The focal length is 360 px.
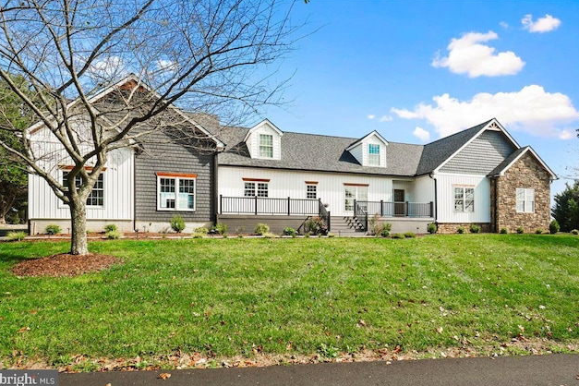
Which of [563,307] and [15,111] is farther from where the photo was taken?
[15,111]

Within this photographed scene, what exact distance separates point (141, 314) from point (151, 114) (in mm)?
4175

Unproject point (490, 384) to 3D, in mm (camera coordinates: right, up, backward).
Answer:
(2557, -2435, -4599)

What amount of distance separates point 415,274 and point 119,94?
861 centimetres

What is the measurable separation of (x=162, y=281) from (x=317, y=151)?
56.4ft

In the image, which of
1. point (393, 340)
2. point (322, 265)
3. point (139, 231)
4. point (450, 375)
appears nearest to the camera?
point (450, 375)

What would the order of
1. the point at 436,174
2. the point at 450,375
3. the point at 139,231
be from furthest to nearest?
the point at 436,174, the point at 139,231, the point at 450,375

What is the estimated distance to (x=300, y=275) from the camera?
8.82m

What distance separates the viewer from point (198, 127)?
48.6 ft

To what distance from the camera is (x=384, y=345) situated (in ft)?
18.6

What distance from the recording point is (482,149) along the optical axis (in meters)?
23.6

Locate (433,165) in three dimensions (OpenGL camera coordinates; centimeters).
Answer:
(935, 177, -2352)

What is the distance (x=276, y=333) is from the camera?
18.9ft

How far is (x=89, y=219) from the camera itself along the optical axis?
16.7 m

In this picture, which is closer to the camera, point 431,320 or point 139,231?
point 431,320

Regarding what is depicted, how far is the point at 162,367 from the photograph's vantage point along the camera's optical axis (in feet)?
15.8

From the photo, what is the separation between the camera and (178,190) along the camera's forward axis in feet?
59.8

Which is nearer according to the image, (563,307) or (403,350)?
(403,350)

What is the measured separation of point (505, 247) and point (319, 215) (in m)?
9.36

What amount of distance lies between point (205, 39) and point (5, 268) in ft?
25.2

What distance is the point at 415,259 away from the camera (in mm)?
10915

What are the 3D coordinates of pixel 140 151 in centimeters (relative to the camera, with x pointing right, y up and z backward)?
(-727, 201, -1775)

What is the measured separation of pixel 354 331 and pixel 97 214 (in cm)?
1482
